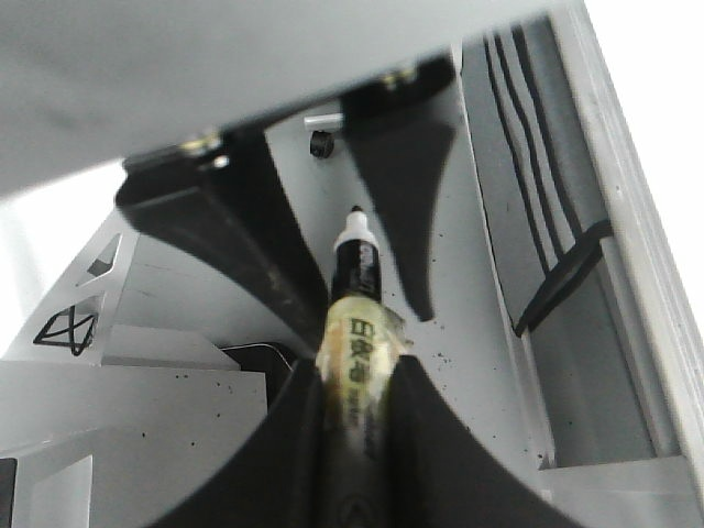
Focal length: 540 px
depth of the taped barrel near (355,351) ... 12.2 cm.
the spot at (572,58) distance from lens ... 28.8 cm.
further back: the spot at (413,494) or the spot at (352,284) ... The spot at (352,284).
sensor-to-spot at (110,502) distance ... 51.1 cm.
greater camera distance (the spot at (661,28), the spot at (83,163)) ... The spot at (661,28).
